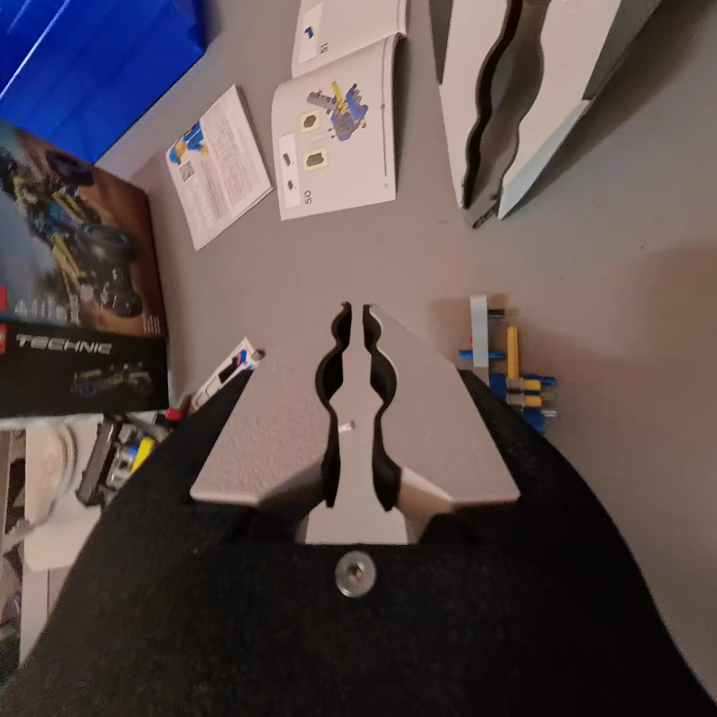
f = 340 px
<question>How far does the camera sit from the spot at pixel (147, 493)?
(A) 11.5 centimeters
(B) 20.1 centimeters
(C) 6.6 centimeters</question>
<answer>C</answer>
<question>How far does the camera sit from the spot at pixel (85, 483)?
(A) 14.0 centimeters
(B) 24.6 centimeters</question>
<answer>B</answer>
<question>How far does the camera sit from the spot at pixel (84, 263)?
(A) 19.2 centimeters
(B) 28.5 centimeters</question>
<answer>B</answer>
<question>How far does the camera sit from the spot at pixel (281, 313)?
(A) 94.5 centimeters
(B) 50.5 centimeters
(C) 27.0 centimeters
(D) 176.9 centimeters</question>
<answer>C</answer>
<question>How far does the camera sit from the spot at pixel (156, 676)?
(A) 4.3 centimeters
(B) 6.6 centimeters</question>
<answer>A</answer>
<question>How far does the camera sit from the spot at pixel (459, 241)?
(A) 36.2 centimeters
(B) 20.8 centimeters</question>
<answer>B</answer>
